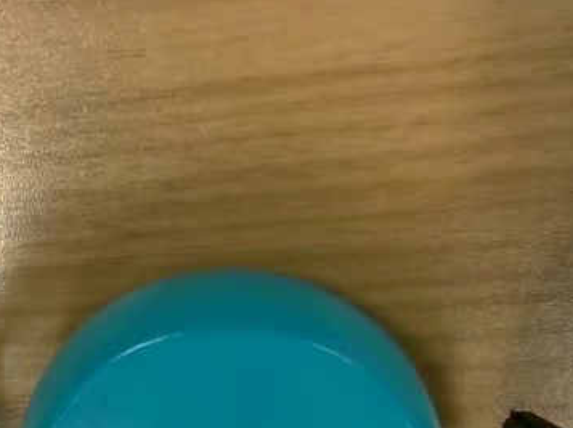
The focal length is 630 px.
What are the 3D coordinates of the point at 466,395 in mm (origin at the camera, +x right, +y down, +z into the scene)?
(30, 31, 110)

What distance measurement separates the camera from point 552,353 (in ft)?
0.359

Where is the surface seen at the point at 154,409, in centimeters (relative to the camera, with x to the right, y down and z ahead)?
(-1.8, 2.7, 8.3)

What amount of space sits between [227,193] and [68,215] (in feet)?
0.084

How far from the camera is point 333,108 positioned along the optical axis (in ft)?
0.318

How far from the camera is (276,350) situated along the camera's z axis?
8.3 centimetres

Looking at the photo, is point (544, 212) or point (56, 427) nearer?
point (56, 427)

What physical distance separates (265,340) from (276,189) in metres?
0.026

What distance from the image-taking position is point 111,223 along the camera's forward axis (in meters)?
0.097

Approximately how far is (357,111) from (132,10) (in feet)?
0.122

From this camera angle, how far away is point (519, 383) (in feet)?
0.361

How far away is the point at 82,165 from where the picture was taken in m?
0.095

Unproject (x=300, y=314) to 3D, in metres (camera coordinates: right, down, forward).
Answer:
(0.002, 0.014, 0.086)

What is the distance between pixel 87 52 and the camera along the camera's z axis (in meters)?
0.091

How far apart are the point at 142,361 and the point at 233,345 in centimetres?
1.2

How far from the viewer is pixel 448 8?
0.313 feet

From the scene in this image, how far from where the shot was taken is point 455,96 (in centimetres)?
9.8

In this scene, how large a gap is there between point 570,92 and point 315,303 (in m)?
0.051
